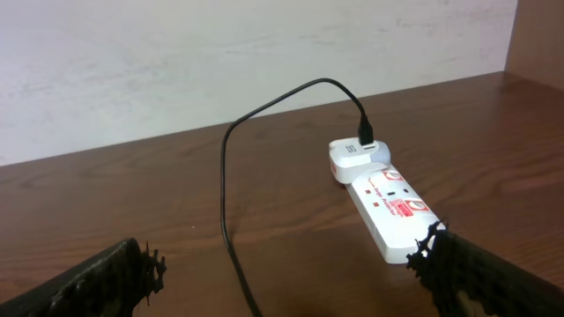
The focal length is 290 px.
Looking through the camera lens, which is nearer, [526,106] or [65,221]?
[65,221]

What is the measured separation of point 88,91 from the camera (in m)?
0.55

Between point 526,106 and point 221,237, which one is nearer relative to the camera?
point 221,237

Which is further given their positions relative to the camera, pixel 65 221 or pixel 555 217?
pixel 65 221

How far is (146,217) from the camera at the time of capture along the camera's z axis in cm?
38.4

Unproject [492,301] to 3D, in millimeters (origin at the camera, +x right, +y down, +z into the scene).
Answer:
(52, 35, 69)

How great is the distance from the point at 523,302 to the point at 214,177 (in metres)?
0.41

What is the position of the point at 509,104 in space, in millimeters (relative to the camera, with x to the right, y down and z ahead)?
(402, -92, 493)

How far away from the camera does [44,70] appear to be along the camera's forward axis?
1.725 feet

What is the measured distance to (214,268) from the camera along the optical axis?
0.968ft

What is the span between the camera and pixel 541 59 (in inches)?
20.99

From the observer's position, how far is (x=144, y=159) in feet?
1.74

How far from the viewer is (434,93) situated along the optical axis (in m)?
0.57

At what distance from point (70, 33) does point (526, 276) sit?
656mm

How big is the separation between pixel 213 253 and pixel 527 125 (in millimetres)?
491

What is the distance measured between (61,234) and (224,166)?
23.6cm

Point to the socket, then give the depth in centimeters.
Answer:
[387,198], 30.9 centimeters

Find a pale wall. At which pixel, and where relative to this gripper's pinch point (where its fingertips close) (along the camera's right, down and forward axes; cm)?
(220,61), offset (-11.2, -21.9, 45.4)

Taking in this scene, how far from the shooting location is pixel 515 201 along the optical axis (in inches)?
12.28
